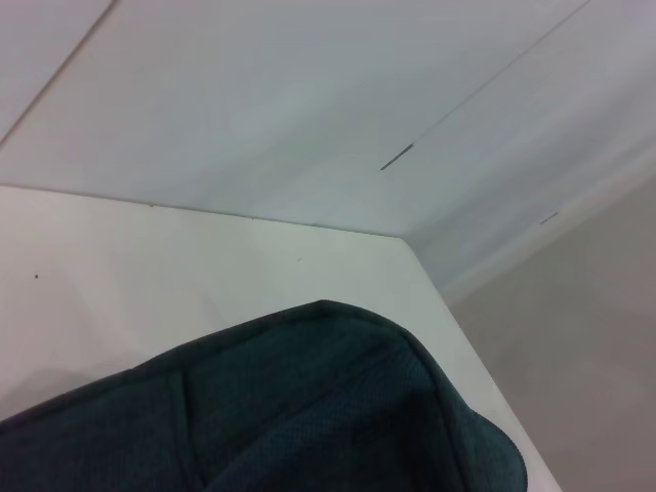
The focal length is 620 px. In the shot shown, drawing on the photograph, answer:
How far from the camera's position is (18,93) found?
0.334 meters

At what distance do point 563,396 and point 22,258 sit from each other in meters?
1.308

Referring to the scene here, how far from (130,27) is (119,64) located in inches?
1.04

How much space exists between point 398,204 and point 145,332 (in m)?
0.419

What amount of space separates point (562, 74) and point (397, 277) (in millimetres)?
302

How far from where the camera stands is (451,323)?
843 millimetres

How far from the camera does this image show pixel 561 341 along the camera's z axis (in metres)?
1.415

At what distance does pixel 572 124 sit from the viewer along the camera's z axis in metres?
0.800

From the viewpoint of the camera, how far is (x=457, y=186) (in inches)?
31.56

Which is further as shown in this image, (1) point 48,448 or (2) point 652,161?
(2) point 652,161

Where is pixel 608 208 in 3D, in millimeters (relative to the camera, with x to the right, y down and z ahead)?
(624, -88, 1373)

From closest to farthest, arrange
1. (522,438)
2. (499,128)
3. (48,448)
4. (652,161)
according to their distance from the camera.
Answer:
(48,448), (499,128), (522,438), (652,161)

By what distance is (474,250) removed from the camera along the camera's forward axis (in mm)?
1159

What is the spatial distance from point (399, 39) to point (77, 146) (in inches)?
9.19

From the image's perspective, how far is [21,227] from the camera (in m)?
0.386

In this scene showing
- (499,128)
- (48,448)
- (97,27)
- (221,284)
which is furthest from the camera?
(499,128)

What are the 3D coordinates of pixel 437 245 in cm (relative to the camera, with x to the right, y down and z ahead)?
(18.8, -0.5, 101.6)

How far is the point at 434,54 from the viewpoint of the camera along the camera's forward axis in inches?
19.42

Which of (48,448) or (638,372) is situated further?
(638,372)

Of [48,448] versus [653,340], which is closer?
[48,448]

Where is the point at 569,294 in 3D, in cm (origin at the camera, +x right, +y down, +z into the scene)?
(55.3, 10.3, 140.6)

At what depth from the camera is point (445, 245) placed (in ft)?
3.409

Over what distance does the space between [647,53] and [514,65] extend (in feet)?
0.772
